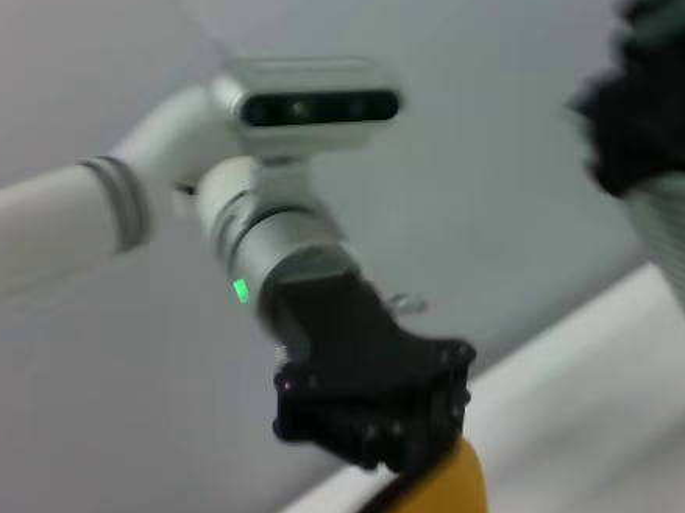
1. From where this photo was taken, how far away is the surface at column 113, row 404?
approximately 77.0 centimeters
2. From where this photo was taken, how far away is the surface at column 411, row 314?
approximately 76.6 centimeters
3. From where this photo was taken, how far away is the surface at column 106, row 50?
approximately 72.8 centimeters
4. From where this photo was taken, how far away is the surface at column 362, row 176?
approximately 76.6 centimeters
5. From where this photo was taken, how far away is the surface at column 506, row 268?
approximately 79.2 centimeters
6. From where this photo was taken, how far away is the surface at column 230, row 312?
approximately 76.9 centimeters
